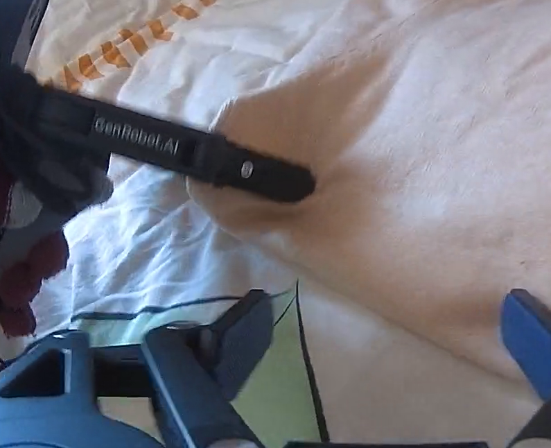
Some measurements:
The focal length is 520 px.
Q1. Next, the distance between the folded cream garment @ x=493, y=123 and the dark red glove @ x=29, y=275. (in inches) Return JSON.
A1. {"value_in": 8.3}

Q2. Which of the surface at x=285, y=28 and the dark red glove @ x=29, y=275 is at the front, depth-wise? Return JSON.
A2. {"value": "dark red glove @ x=29, y=275"}

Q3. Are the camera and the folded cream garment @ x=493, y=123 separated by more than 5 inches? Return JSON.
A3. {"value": true}

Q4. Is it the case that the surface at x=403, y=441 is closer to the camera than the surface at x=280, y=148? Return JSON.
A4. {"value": true}

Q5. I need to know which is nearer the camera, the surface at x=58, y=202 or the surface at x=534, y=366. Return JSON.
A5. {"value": "surface at x=534, y=366"}

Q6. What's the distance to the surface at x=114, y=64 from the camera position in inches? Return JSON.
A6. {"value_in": 20.1}

